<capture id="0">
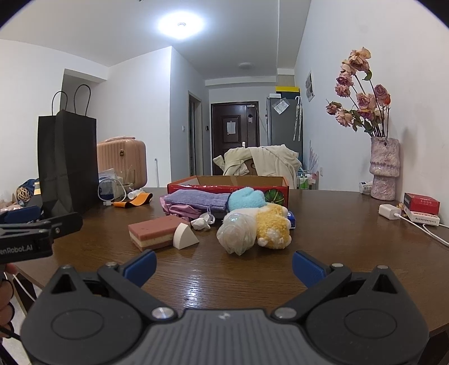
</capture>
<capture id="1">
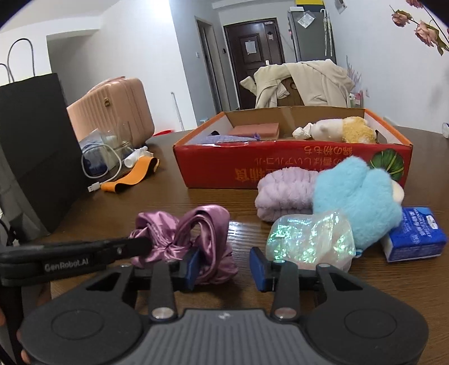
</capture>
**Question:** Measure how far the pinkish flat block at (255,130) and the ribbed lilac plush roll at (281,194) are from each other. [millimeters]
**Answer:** It's about 241 mm.

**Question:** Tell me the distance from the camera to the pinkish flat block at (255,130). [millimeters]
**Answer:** 399 mm.

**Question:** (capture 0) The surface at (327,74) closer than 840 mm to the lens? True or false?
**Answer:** false

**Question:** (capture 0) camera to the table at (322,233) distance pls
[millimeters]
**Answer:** It's about 381 mm away.

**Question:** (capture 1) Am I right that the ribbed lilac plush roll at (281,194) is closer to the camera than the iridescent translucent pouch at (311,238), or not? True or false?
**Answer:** false

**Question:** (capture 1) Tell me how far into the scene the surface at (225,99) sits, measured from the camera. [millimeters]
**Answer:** Approximately 3796 mm.

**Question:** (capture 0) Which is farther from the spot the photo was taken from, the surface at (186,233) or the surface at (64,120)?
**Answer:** That would be the surface at (64,120).

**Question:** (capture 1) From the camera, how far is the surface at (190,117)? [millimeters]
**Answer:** It's about 2673 mm away.

